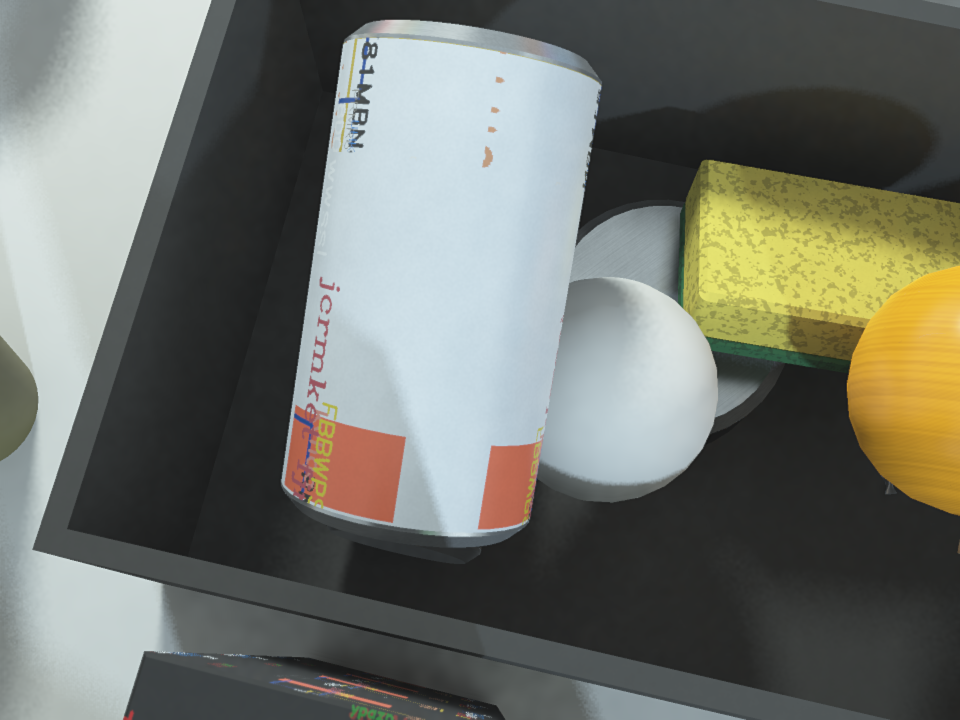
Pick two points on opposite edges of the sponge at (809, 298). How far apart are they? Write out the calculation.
True size ≈ 6.1 cm
Edge pixels: (798, 364), (829, 181)
Apparent size = √((829 − 798)² + (364 − 181)²) = 186 px
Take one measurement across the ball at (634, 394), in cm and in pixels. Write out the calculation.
True size ≈ 6.2 cm
Edge pixels: (616, 501), (652, 288)
Apparent size = √((652 − 616)² + (501 − 288)²) = 216 px
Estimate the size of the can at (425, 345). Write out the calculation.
True size ≈ 12.1 cm
Edge pixels: (393, 541), (478, 28)
Apparent size = √((478 − 393)² + (541 − 28)²) = 520 px
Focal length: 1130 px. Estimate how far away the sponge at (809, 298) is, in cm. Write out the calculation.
Distance = focal length × true size ÷ apparent size = 1130 × 6.1 ÷ 186 = 37.1 cm
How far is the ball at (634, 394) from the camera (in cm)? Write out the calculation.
Distance = focal length × true size ÷ apparent size = 1130 × 6.2 ÷ 216 = 32.4 cm
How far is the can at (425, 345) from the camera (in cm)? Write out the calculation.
Distance = focal length × true size ÷ apparent size = 1130 × 12.1 ÷ 520 = 26.3 cm
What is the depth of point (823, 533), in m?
0.394
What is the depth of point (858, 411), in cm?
30.3
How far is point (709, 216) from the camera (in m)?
0.350
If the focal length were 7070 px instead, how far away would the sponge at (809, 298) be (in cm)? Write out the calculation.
Distance = focal length × true size ÷ apparent size = 7070 × 6.1 ÷ 186 = 231.9 cm
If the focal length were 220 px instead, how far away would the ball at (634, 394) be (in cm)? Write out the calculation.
Distance = focal length × true size ÷ apparent size = 220 × 6.2 ÷ 216 = 6.3 cm
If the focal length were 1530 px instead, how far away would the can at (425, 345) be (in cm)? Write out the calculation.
Distance = focal length × true size ÷ apparent size = 1530 × 12.1 ÷ 520 = 35.6 cm
